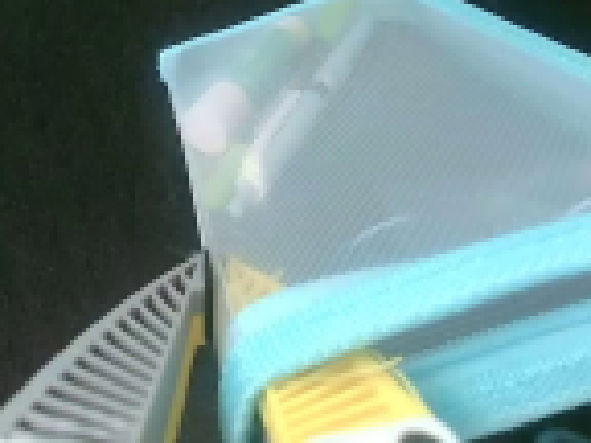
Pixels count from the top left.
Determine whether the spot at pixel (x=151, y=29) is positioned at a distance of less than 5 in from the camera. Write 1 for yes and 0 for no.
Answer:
0
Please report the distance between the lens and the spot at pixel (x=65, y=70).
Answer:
approx. 10.6 in
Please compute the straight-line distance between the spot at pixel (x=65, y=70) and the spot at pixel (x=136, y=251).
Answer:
approx. 3.9 in
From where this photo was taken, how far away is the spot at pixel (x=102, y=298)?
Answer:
approx. 10.5 in
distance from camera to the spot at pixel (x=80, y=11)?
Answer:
approx. 10.6 in
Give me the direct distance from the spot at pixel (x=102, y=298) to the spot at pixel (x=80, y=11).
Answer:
approx. 5.7 in
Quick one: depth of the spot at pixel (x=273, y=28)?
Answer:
approx. 10.5 in
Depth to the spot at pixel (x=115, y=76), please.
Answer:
approx. 10.6 in
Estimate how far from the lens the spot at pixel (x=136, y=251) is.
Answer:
approx. 10.5 in
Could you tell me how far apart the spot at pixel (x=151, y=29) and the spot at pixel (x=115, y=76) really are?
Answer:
approx. 1.2 in
